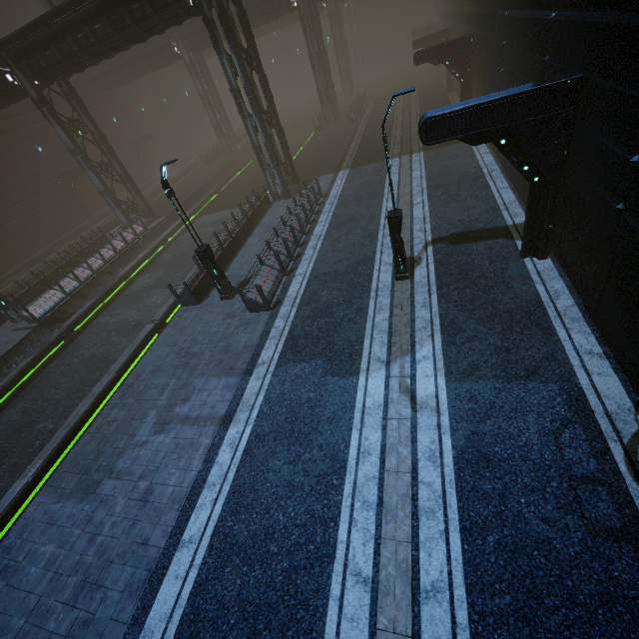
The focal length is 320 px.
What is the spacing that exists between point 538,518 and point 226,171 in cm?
3929

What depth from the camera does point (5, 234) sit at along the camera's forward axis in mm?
28719

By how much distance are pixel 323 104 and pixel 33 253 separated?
108 ft

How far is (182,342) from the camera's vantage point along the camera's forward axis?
12.7 metres

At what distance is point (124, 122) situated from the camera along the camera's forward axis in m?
41.4

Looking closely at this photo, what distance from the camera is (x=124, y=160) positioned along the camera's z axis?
40.8m

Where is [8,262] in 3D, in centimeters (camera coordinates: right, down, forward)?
(-2817, -520, 2894)

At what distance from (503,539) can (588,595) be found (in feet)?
3.83

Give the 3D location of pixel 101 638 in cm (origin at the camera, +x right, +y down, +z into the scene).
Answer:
(-417, 610, 611)

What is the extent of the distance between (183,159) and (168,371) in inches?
1921

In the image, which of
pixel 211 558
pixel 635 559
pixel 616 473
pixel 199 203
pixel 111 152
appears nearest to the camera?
pixel 635 559

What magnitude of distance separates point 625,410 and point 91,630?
37.6 ft

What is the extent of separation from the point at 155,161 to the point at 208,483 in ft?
167

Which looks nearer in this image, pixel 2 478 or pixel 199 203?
pixel 2 478

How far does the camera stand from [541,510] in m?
5.66

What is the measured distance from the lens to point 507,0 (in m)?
13.2

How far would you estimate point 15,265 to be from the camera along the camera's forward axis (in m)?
29.4

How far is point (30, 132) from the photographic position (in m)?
31.1

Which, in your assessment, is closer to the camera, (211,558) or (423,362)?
(211,558)

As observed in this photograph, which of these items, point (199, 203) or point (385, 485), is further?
point (199, 203)

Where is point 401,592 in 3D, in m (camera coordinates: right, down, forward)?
(1.38, 4.59, 5.37)

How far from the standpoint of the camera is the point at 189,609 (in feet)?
19.9

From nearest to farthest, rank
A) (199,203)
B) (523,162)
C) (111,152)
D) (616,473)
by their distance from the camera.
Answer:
(616,473)
(523,162)
(111,152)
(199,203)
